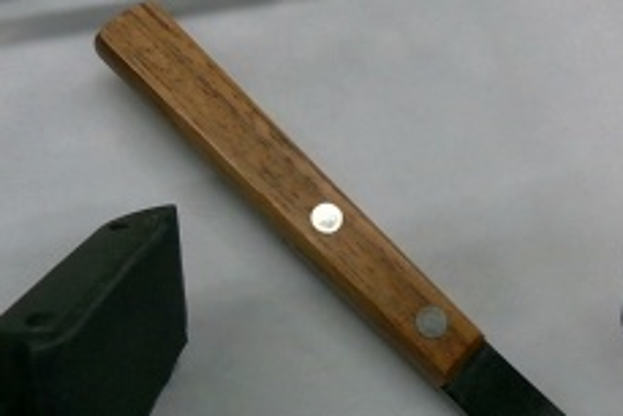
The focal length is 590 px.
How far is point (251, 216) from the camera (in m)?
0.123
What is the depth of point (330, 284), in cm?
11.9
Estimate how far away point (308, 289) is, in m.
0.118
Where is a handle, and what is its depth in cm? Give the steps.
Position in the image: (148, 50)
Edges: (118, 19), (461, 361)
Size in the image = √((461 - 118)² + (361 - 19)²) = 484 px
Real size ≈ 9.6 cm
Depth = focal length × real size / size in the image = 590 × 9.6 / 484 = 11.7 cm
